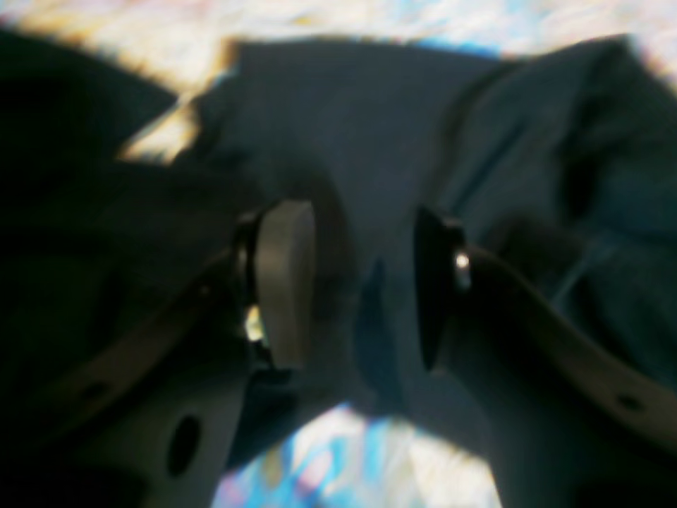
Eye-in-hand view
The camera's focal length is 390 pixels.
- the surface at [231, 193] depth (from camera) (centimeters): 17
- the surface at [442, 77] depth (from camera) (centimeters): 21
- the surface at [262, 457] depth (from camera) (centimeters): 15
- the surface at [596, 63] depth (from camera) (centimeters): 23
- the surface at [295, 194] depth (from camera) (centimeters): 17
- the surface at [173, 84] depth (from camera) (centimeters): 19
